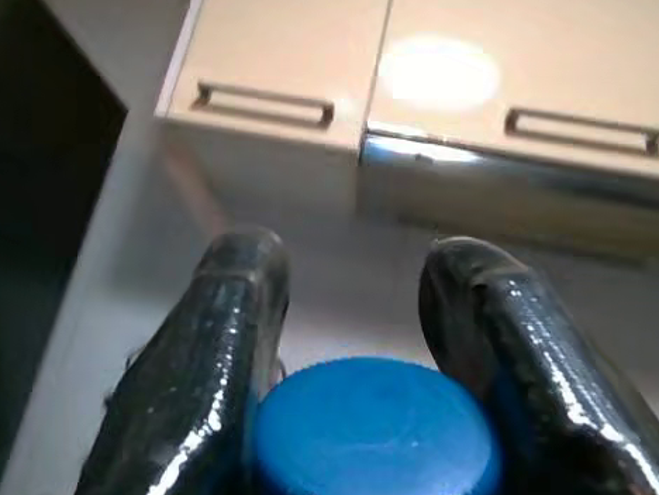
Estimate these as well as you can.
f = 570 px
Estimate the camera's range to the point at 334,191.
Around 956 mm
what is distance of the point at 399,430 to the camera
Around 64 mm
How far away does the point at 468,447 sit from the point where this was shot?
Around 63 mm
